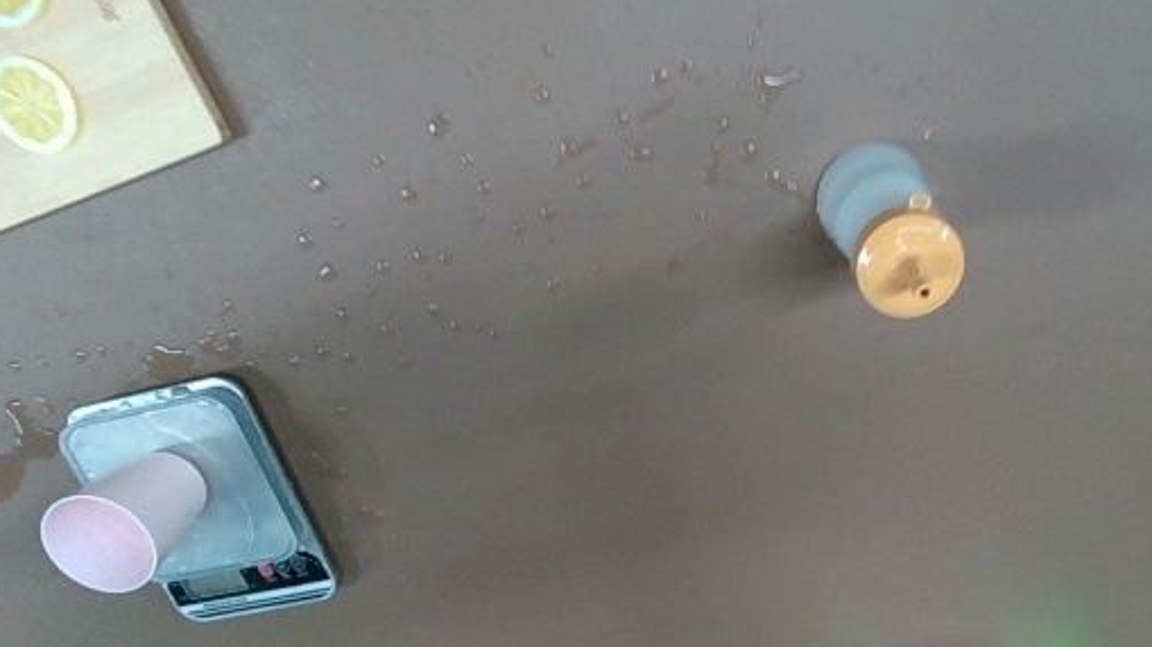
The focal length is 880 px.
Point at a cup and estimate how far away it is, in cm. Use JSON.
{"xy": [107, 535], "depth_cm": 57.3}
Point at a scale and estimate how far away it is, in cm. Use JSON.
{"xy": [247, 557], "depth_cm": 68.0}
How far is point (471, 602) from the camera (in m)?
0.735
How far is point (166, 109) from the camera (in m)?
0.558
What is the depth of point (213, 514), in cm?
66.3
